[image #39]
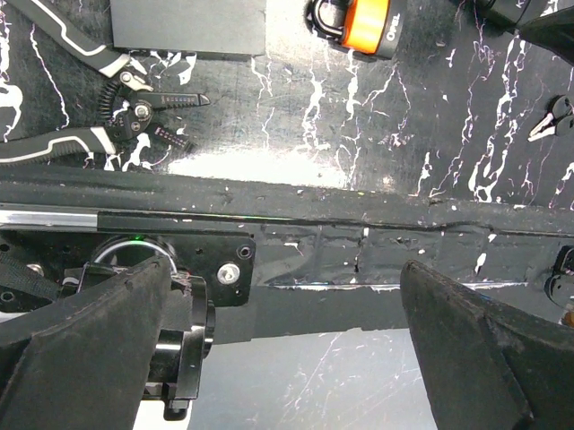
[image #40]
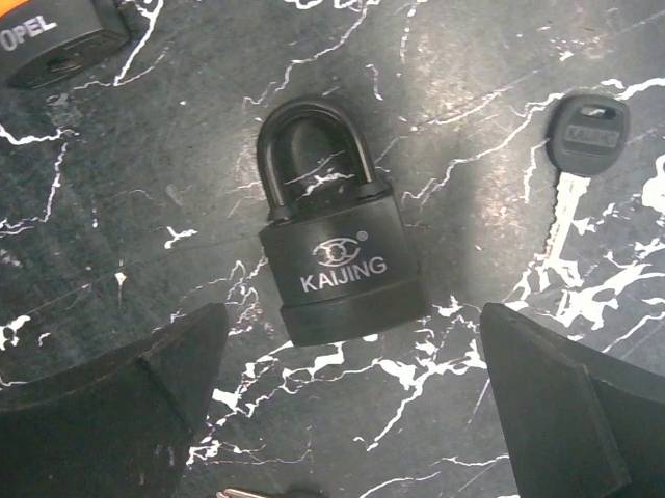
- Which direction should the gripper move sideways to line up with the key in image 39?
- right
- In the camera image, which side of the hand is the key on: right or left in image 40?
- right
